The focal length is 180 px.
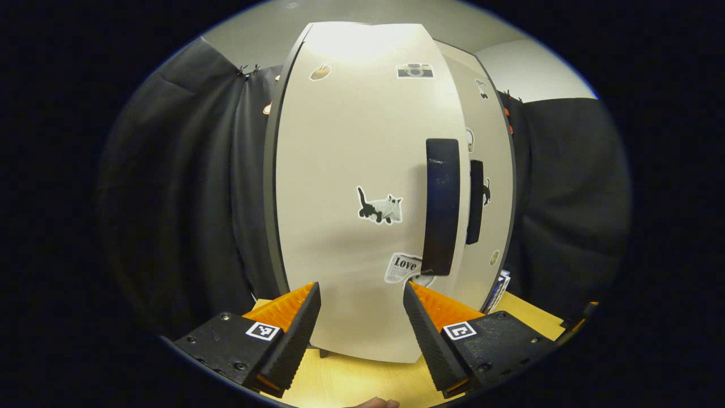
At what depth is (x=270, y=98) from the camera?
62.9 cm

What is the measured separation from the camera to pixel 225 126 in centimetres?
56.0

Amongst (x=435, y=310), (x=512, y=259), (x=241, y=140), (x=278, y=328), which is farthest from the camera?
(x=512, y=259)

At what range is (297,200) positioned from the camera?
22.5 centimetres

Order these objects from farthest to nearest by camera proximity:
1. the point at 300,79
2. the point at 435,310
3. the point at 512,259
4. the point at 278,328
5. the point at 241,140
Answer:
the point at 512,259 → the point at 241,140 → the point at 300,79 → the point at 435,310 → the point at 278,328

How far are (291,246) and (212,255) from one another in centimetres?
57.4

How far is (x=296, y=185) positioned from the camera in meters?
0.223

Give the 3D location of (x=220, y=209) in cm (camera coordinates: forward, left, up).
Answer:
(57.1, 58.0, -1.3)

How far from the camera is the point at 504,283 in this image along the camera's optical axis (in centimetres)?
34.9

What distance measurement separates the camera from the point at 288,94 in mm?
214

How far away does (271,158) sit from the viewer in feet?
0.751

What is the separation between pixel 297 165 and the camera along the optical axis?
0.219m

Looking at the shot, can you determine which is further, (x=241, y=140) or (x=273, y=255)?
(x=241, y=140)

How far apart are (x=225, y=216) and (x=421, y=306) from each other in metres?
0.794

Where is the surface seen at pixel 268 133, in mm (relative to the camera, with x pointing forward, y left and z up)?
(226, 140, 125)

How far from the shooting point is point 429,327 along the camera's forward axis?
2.80 inches

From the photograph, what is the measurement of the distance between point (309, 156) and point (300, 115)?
0.243ft

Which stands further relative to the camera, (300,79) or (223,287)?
(223,287)

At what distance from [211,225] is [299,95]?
64.4 centimetres

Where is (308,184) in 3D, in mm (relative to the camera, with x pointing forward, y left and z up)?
(218, 67, 31)

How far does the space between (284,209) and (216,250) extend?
0.589 metres

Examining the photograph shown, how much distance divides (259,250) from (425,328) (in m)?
0.792
